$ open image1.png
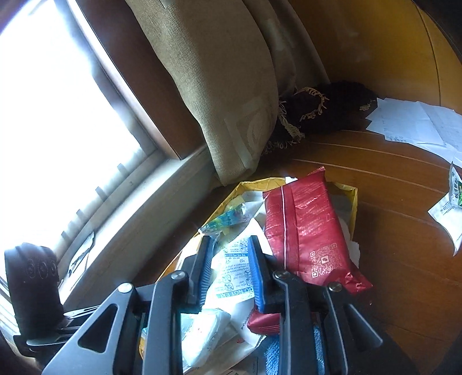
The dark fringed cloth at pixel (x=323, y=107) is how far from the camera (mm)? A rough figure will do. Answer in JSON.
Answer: {"answer_mm": 333}
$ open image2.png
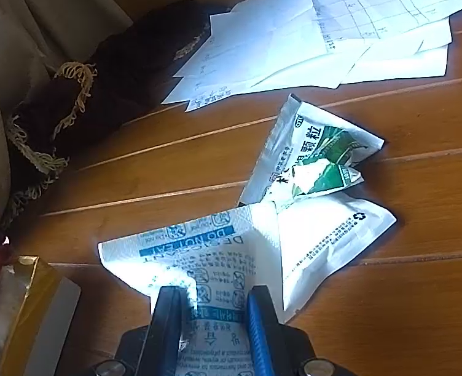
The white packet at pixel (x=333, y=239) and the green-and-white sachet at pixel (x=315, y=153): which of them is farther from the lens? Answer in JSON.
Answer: {"answer": "green-and-white sachet"}
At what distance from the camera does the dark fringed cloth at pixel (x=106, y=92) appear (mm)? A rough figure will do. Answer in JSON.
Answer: {"answer_mm": 440}
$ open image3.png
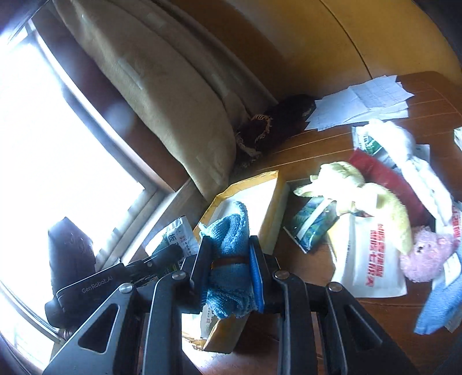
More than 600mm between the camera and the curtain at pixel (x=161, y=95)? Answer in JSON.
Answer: {"answer": false}
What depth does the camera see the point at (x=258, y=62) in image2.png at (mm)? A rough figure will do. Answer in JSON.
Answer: {"answer_mm": 355}
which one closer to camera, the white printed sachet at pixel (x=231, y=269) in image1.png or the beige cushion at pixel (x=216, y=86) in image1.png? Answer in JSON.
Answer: {"answer": "white printed sachet"}
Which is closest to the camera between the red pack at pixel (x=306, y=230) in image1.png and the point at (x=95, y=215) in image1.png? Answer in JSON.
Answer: {"answer": "red pack at pixel (x=306, y=230) in image1.png"}
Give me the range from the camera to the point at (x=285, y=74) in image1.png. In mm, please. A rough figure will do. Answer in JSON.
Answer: {"answer_mm": 330}
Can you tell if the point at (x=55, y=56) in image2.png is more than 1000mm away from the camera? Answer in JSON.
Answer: {"answer": false}
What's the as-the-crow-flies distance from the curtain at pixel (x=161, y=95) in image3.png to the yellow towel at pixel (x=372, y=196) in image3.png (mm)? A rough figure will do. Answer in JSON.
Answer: {"answer_mm": 443}
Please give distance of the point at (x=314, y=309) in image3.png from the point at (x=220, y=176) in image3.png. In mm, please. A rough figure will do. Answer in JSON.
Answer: {"answer_mm": 409}
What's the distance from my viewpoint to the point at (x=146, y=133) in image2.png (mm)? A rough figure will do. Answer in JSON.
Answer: {"answer_mm": 381}
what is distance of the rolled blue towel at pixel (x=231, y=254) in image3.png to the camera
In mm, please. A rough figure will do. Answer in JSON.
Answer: {"answer_mm": 108}
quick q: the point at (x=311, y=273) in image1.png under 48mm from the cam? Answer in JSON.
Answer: {"answer": false}
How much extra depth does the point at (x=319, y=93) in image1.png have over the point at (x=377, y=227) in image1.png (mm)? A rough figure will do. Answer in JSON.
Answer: {"answer_mm": 188}
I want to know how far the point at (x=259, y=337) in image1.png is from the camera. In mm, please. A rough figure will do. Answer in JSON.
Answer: {"answer_mm": 97}
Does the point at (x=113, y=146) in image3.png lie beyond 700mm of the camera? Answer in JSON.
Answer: {"answer": false}
